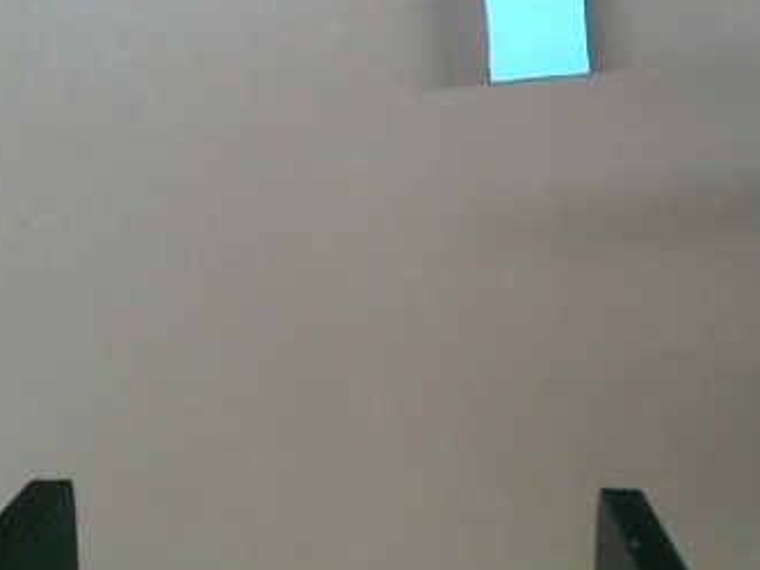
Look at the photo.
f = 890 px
Query: How far is the blue block displaced sideways from the gripper fingers?
Result: 3.7 inches to the right.
Query: From the tips of the fingers, how far forward along the approach axis is the blue block?
Result: 14.9 inches.
Query: Please tell me if, in the camera image, the end effector must shift up or down to be aimed at the blue block.
Result: Up.
